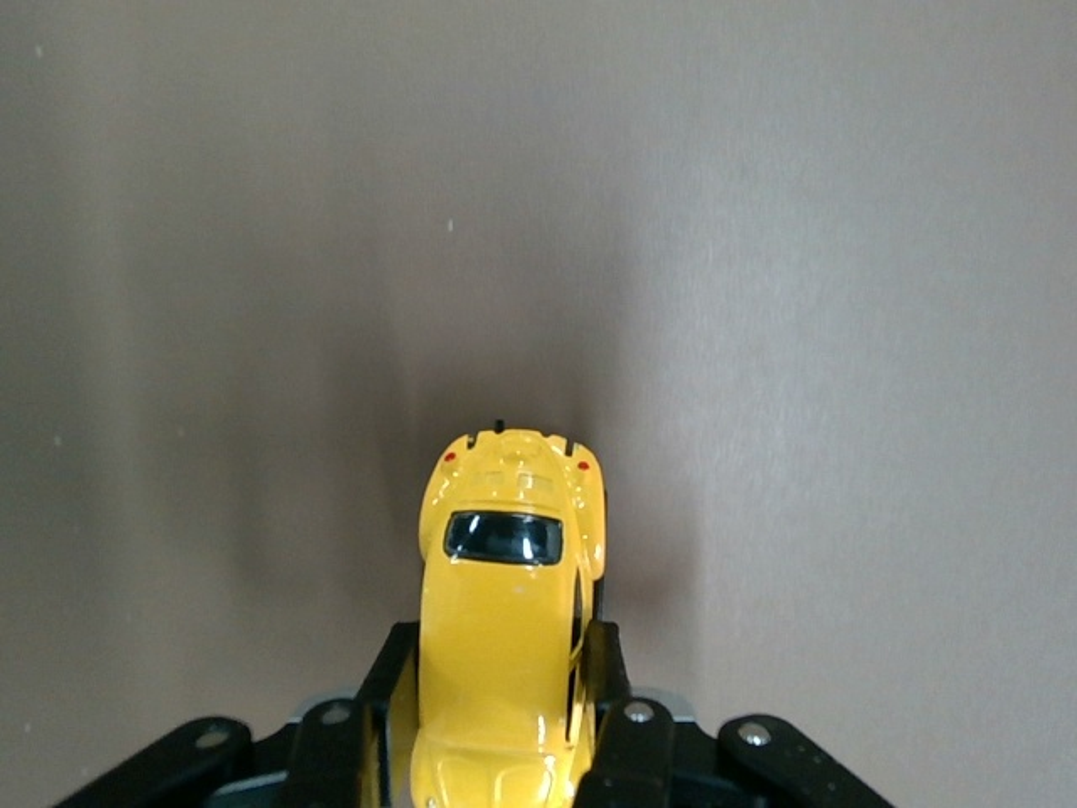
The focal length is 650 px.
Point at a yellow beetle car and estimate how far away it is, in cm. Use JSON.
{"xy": [514, 504], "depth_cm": 14.7}
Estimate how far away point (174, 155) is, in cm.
17.1
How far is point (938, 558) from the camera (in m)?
0.168
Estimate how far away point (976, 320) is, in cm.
16.1
